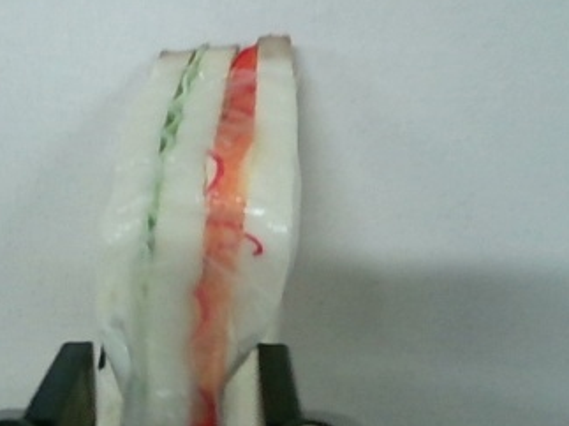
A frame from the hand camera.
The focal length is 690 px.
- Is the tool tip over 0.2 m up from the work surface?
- No.
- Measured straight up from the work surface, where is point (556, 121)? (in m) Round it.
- 0.00 m.
